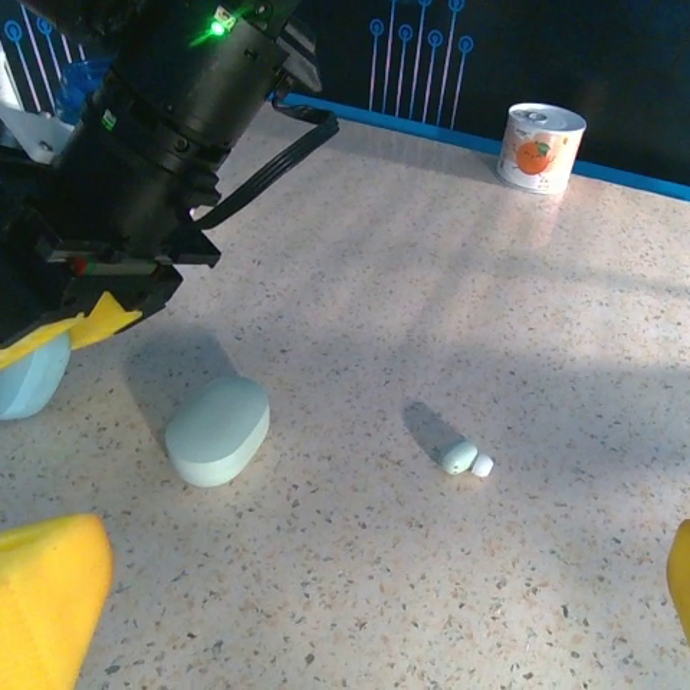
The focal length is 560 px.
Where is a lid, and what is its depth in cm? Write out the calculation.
Location: (549, 118)
Edge pixels: (511, 110), (585, 125)
Apparent size = √((585 − 511)² + (125 − 110)²) = 76 px
Real size ≈ 7.3 cm
Distance = focal length × real size ÷ apparent size = 560 × 7.3 ÷ 76 = 53.8 cm
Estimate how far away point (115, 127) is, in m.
0.22
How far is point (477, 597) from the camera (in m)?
0.24
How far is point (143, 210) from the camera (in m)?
0.23
